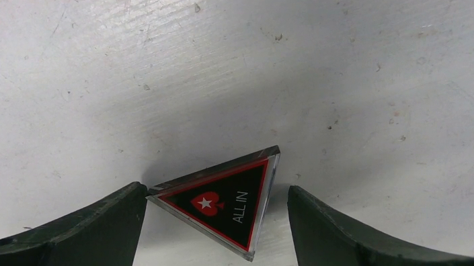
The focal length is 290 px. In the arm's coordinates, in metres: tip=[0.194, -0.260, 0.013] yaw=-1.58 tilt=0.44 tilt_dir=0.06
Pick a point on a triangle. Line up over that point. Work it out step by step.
Triangle: at (216, 197)
Going straight down, the gripper lands at: (215, 190)
Error right in the picture ≈ 0.000 m
Error up in the picture ≈ -0.003 m
Picture right, in the arm's axes = (cos(yaw), sin(yaw)) = (cos(-1.58), sin(-1.58)) = (-0.009, -1.000)
Picture up, in the arm's axes = (-sin(yaw), cos(yaw)) = (1.000, -0.009)
Move = error right · picture right + error up · picture up = 0.000 · (-0.009, -1.000) + (-0.003) · (1.000, -0.009) = (-0.003, 0.000) m
Target = tip + move = (0.194, -0.260) + (-0.003, 0.000) = (0.191, -0.260) m
Length of the move = √((-0.003)² + 0.000²) = 0.003 m
Lined up before the move (within 0.02 m)? 0.003 < 0.02, so yes
